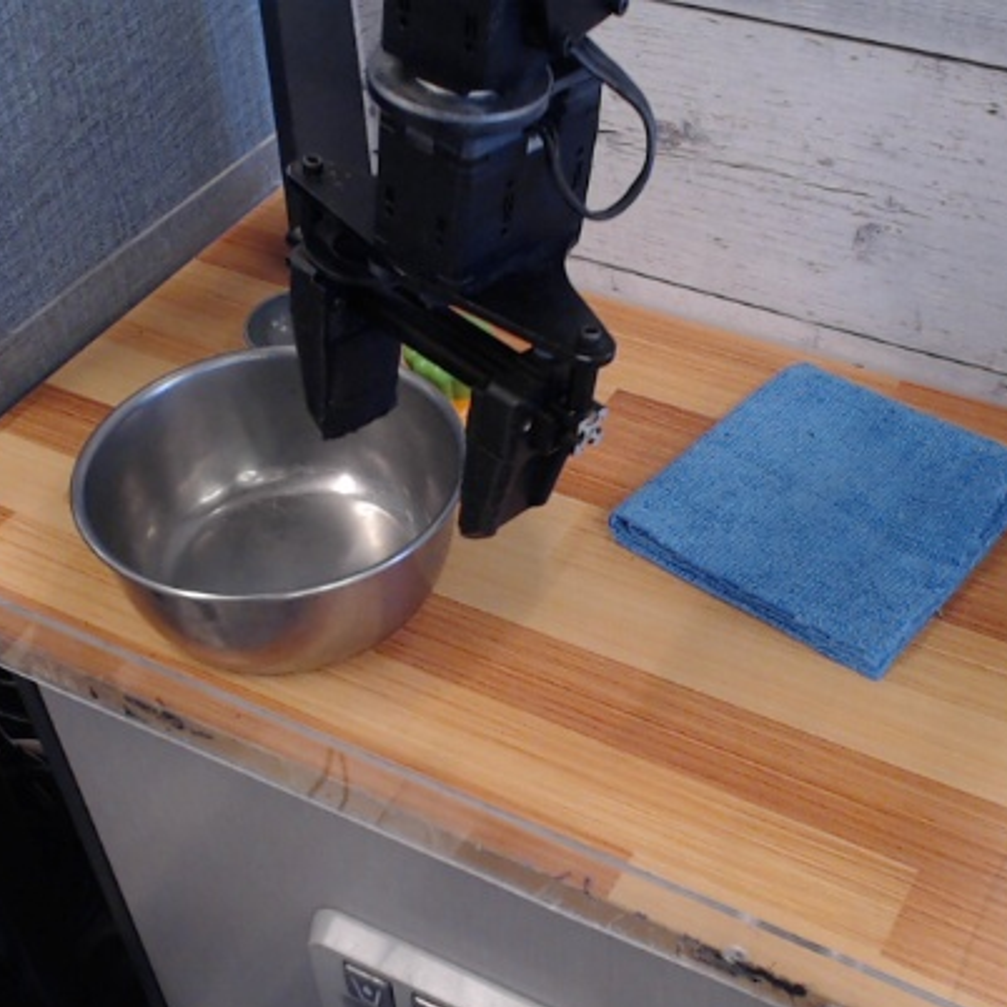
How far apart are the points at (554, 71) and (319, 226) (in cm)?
7.7
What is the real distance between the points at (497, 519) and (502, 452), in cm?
2.4
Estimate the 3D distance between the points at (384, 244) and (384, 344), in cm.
5.3
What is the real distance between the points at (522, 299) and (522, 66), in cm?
5.1
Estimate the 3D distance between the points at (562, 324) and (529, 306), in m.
0.009
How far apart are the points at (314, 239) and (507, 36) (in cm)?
8.9
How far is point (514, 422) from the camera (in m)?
0.349
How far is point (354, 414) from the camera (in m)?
0.413
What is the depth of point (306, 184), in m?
0.374
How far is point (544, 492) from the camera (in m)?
0.389
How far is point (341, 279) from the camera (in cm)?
37.9
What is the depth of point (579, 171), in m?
0.359
